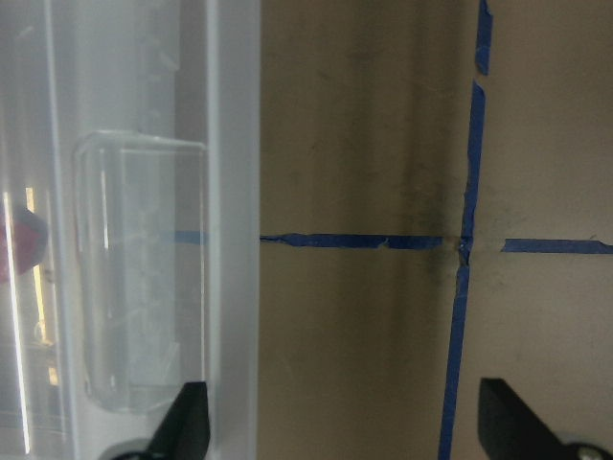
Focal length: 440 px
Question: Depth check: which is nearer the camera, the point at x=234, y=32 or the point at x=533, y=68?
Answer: the point at x=234, y=32

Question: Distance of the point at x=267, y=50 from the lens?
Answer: roughly 11.8 inches

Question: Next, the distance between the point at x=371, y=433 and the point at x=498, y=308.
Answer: roughly 5.5 inches

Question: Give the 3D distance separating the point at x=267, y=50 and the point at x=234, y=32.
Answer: roughly 3.9 inches

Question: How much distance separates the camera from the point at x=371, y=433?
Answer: roughly 13.7 inches

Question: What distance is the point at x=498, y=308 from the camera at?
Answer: roughly 13.2 inches

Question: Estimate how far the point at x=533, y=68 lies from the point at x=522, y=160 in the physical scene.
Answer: roughly 2.5 inches

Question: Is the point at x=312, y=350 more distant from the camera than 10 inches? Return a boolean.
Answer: true

